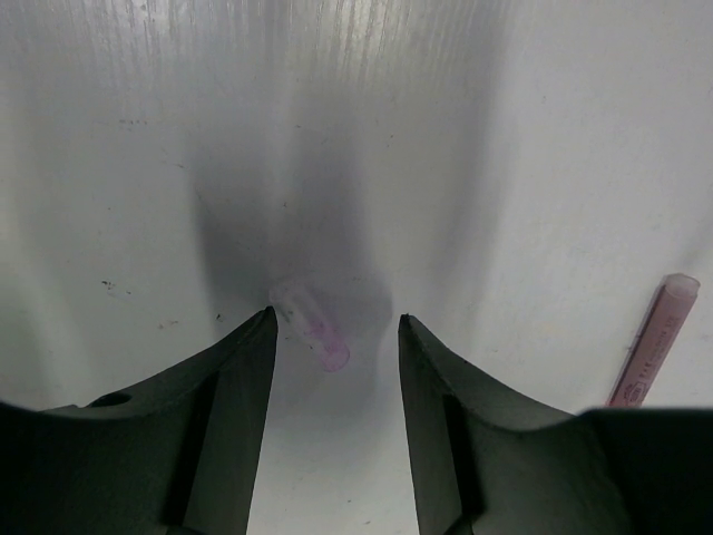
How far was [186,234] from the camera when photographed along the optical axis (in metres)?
0.134

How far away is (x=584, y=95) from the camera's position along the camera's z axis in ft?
0.438

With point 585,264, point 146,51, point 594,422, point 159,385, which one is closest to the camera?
point 594,422

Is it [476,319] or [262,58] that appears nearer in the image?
[262,58]

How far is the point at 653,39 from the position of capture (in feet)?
0.420

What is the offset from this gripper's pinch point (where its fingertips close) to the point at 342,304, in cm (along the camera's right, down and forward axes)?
(0.1, -0.5, 0.9)

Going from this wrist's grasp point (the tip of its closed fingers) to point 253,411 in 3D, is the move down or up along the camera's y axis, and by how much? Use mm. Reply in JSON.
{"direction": "down", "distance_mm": 20}

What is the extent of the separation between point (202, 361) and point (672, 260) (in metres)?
0.183

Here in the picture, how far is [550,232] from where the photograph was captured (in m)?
0.158

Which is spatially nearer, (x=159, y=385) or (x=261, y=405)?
(x=159, y=385)

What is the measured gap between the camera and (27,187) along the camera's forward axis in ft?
0.390

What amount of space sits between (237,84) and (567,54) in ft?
0.311

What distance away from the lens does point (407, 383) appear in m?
0.122

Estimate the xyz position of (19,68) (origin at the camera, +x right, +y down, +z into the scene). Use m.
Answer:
(-0.081, -0.049, 0.105)

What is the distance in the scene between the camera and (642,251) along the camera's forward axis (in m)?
0.171

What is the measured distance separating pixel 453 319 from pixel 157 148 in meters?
0.119

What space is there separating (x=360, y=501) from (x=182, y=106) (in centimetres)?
20.4

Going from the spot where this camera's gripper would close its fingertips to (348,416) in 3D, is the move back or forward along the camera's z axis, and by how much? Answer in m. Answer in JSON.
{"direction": "forward", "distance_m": 0.041}

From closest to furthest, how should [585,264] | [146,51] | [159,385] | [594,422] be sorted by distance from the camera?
[594,422], [159,385], [146,51], [585,264]

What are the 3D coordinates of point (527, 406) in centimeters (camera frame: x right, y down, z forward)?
(3.0, 2.3, 7.5)

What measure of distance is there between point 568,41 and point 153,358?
0.169m

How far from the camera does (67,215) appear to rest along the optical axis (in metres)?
0.125

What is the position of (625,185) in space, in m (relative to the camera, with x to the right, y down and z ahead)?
(0.096, -0.030, 0.153)

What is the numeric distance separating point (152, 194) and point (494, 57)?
0.106m

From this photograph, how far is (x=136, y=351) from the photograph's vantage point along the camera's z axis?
153 mm

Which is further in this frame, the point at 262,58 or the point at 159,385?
the point at 262,58

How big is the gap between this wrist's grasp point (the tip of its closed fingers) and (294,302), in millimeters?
17
